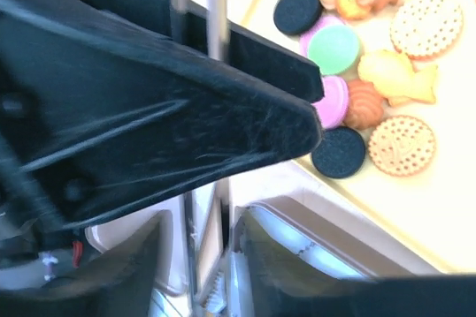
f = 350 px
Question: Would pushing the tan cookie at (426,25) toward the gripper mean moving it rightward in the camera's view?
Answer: no

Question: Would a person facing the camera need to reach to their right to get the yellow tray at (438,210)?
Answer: no

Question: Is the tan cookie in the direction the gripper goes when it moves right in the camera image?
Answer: yes

